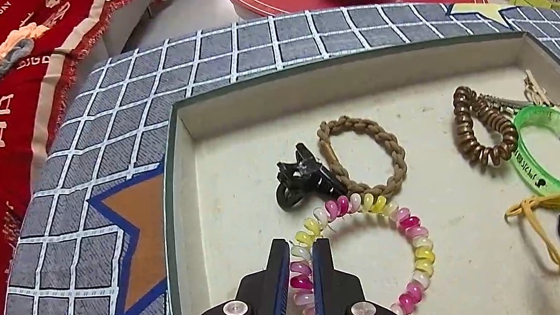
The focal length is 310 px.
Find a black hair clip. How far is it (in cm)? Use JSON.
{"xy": [303, 177], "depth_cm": 15.6}
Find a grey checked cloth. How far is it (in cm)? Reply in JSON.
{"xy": [60, 308], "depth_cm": 14.1}
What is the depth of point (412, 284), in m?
0.129
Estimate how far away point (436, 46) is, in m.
0.199
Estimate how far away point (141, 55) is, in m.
0.300
